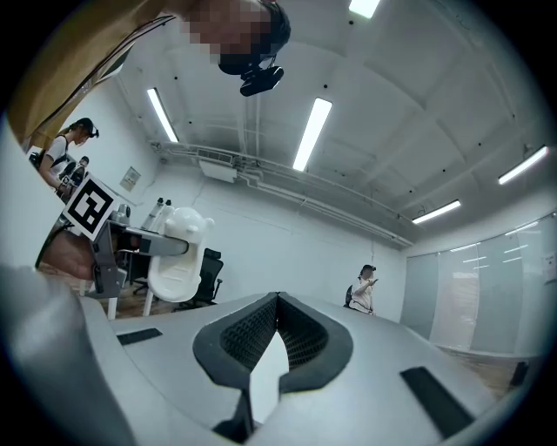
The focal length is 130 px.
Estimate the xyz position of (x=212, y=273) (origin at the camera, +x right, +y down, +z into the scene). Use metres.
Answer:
(-1.177, 0.827, 2.149)

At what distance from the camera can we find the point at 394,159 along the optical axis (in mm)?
2044

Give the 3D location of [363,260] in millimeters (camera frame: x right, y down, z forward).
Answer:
(2314, 882, 3190)

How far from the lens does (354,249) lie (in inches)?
127.47

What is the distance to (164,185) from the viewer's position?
2.930 m

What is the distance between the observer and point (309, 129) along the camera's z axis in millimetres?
1370

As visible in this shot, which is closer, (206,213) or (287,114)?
(287,114)

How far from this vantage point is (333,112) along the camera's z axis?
67.74 inches

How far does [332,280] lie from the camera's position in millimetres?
2906

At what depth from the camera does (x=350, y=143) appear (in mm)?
2173

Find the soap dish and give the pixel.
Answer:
[177,283]

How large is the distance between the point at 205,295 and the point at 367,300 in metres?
2.718

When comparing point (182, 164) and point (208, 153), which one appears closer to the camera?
point (208, 153)

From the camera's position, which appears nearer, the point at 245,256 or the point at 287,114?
the point at 287,114

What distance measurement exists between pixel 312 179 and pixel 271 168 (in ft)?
3.257

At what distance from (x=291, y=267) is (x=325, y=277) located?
2.767 ft

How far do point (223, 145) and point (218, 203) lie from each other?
1433 mm

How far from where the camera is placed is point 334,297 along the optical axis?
2.797 meters
